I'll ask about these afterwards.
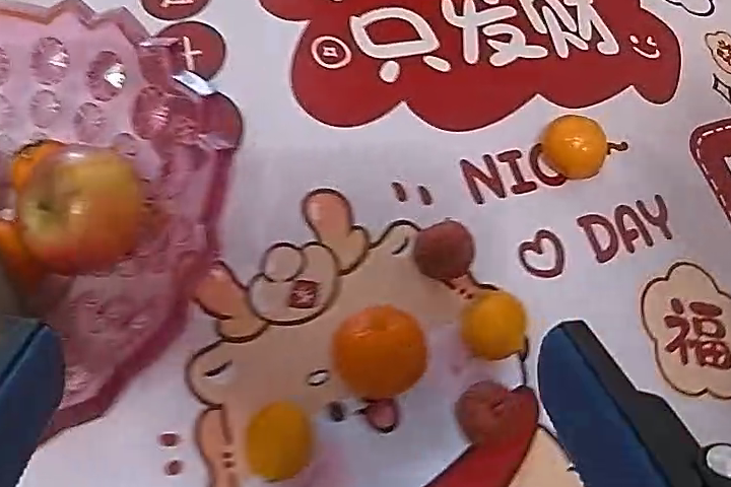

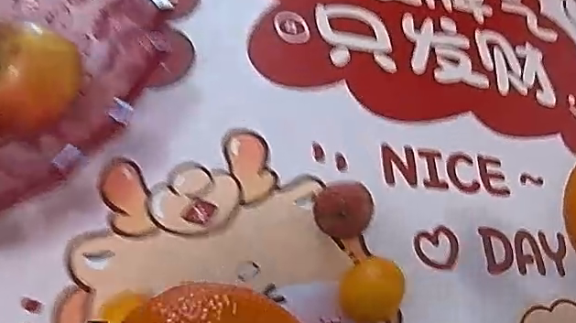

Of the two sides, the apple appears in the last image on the left.
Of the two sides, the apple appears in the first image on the left.
